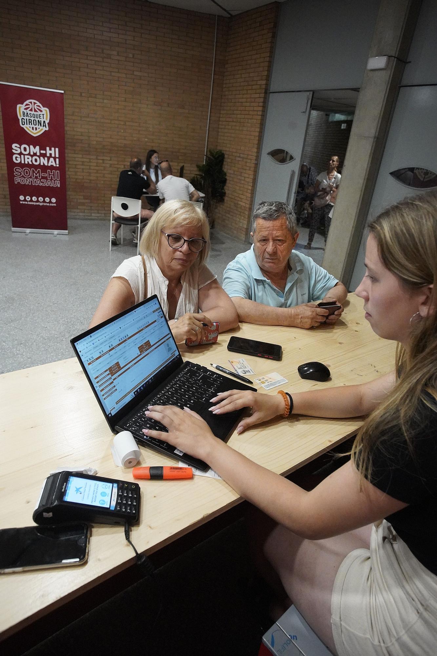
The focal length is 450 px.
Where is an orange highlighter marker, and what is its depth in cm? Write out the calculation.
Location: (162, 473)
Edges: (132, 473), (192, 473)
Span in pixels = 192 − 132 = 60 px
Actual span ≈ 10.6 cm
Depth = focal length × actual span / span in pixels = 450 × 10.6 / 60 = 79.5 cm
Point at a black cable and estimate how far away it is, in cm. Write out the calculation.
Location: (147, 571)
Edges: (126, 521), (159, 617)
Span in pixels = √((159 − 126)² + (617 − 521)²) = 102 px
Actual span ≈ 15.2 cm
Depth = focal length × actual span / span in pixels = 450 × 15.2 / 102 = 67.1 cm
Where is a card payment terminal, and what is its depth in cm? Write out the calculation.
Location: (87, 499)
Edges: (39, 499), (139, 500)
Span in pixels = √((139 − 39)² + (500 − 499)²) = 100 px
Actual span ≈ 15.7 cm
Depth = focal length × actual span / span in pixels = 450 × 15.7 / 100 = 70.7 cm
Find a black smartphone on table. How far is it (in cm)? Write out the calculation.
Location: (255, 348)
Edges: (228, 342), (281, 353)
Span in pixels = √((281 − 228)² + (353 − 342)²) = 54 px
Actual span ≈ 15.1 cm
Depth = focal length × actual span / span in pixels = 450 × 15.1 / 54 = 125.8 cm
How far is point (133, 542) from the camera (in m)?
0.69
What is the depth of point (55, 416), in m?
0.91
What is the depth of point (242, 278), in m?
1.64
